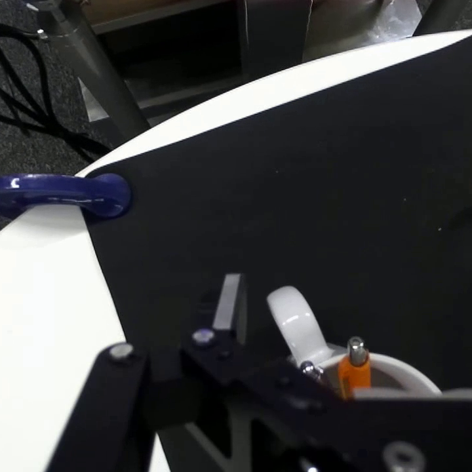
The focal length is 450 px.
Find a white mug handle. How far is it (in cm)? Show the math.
Position in the image: (289, 307)
Edge pixels: (283, 334), (315, 318)
Apparent size = √((315 − 283)² + (334 − 318)²) = 36 px
Real size ≈ 1.8 cm
Distance from the camera = focal length × real size / apparent size = 450 × 1.8 / 36 = 22.5 cm
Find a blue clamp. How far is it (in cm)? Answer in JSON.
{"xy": [15, 192], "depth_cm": 27.6}
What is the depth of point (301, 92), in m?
0.326
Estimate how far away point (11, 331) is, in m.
0.290
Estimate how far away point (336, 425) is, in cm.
8.0
